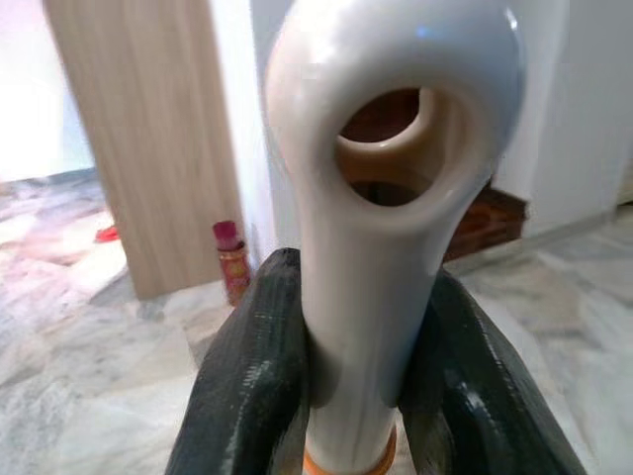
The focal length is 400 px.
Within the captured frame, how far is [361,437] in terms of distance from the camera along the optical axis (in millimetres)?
83

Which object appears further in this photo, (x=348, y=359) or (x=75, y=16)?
(x=75, y=16)

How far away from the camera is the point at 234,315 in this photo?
0.069 m

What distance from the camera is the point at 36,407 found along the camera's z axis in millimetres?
1047

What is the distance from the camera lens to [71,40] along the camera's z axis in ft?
3.468

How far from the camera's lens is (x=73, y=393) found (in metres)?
1.077

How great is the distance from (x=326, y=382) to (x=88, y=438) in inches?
45.04

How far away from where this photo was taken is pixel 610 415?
36.72 inches

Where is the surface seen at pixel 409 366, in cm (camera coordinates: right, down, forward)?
(1.6, 2.3, 7.2)

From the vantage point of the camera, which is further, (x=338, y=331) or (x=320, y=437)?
(x=320, y=437)

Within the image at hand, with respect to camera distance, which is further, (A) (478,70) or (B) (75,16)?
(B) (75,16)

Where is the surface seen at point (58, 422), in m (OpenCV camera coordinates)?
(-0.657, 0.466, 1.003)

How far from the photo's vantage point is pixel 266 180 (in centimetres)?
103.5

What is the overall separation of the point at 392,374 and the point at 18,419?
4.290 ft

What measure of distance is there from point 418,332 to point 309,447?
0.139ft

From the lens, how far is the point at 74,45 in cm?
106.3
